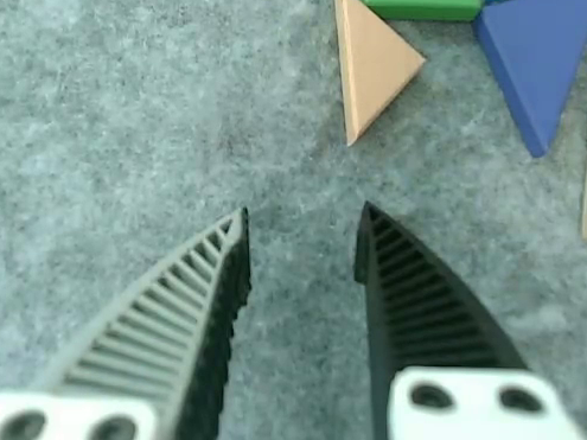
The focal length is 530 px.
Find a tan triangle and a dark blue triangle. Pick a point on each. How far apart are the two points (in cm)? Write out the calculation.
Tan triangle: at (378, 62), depth ≈ 15.3 cm
Dark blue triangle: at (535, 33), depth ≈ 16.2 cm
Gap across the image ≈ 4.9 cm
Depth gap = 16.2 - 15.3 = 0.9 cm
Distance = √(gap across the image² + depth gap²) = √(4.9² + 0.9²) = 5.0 cm
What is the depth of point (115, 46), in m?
0.156
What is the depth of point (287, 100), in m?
0.158
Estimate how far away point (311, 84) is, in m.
0.159
